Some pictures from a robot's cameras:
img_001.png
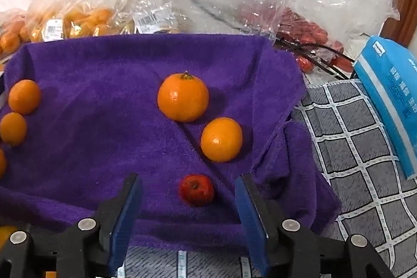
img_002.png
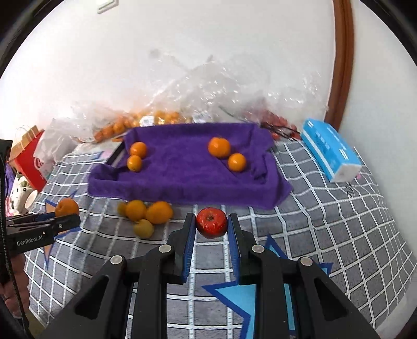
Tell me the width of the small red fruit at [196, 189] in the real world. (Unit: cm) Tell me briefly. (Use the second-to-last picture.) It measures about 2.5 cm.
